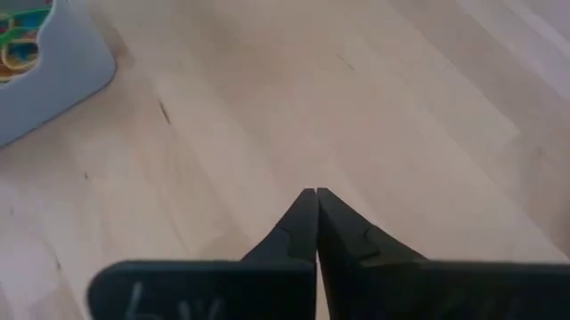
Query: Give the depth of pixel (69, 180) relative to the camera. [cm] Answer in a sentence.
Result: The z-distance from the camera to pixel (69, 180) is 25.4 centimeters.
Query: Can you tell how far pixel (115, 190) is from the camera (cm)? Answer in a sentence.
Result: Pixel (115, 190) lies at roughly 24.8 centimeters from the camera.
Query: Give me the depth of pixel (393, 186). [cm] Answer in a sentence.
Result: The range from the camera to pixel (393, 186) is 23.5 centimeters.
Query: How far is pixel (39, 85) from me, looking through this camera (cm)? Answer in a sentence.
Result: Along the camera's viewing axis, pixel (39, 85) is 23.5 centimeters out.
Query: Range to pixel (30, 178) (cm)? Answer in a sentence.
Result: The z-distance from the camera to pixel (30, 178) is 25.6 centimeters.
